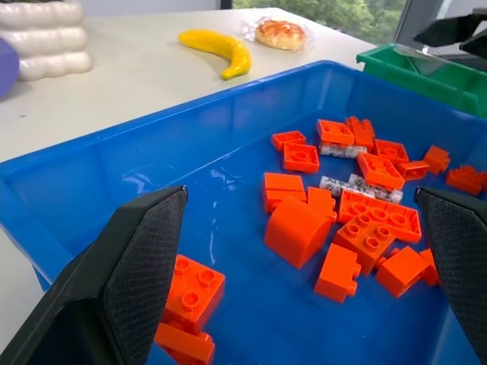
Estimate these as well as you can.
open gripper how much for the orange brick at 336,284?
Approximately 2 cm
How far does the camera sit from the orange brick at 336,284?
Approximately 19 cm
